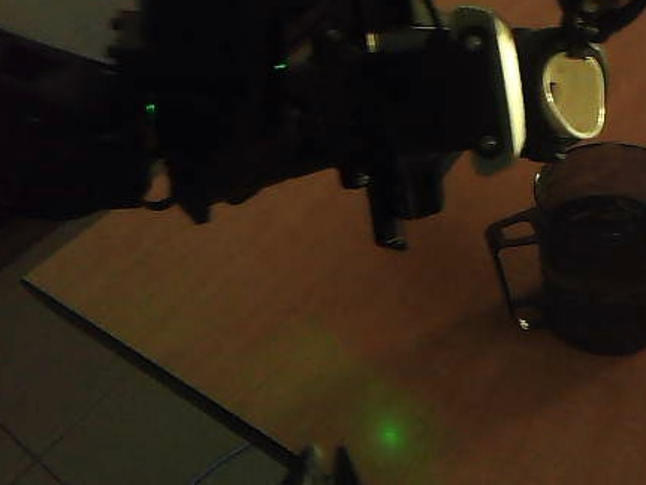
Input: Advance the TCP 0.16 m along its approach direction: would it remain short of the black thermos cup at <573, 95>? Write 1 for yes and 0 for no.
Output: 1
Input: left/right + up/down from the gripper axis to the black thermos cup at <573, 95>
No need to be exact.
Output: 0.10 m to the right, 0.06 m down
